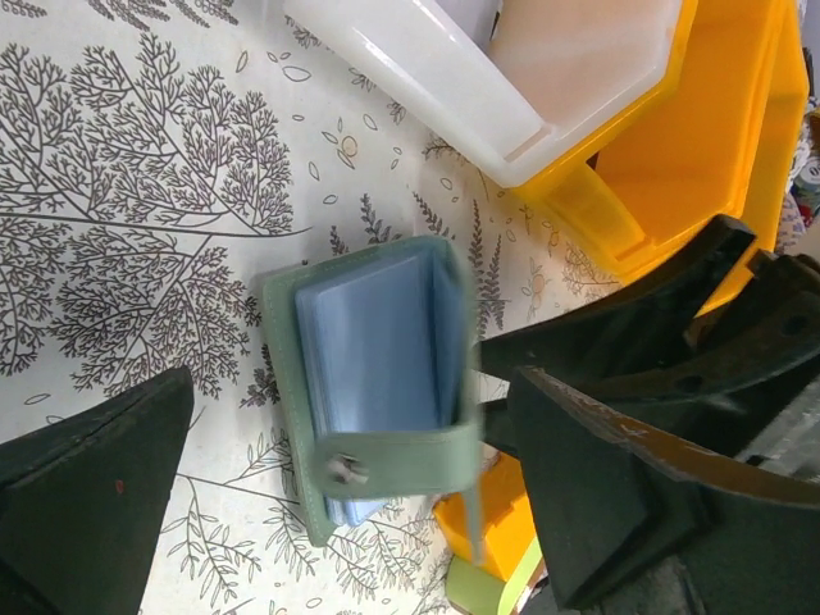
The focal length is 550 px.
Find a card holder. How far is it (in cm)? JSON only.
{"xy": [368, 464], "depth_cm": 16.2}
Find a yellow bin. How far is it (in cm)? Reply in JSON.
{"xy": [692, 165], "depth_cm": 28.8}
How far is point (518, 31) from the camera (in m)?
0.231
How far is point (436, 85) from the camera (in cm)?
17.8
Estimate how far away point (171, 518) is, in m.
0.172
